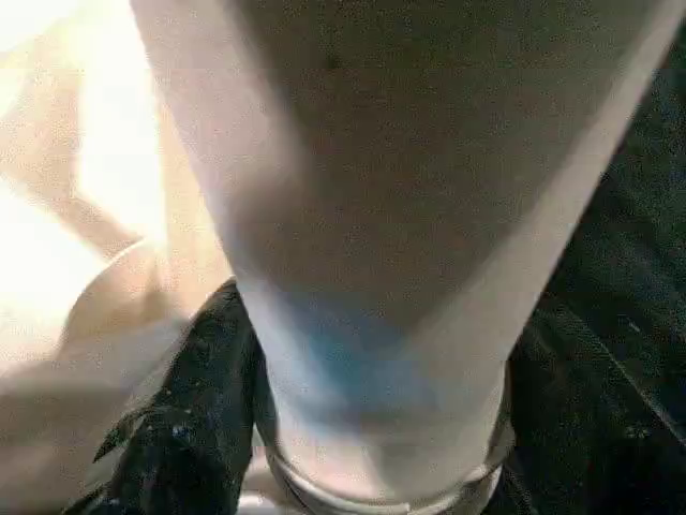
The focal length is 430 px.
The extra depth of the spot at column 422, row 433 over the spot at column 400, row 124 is 3.3 centimeters.
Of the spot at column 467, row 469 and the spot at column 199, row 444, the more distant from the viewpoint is the spot at column 467, row 469.
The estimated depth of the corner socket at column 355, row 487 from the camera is 8.1 centimeters.
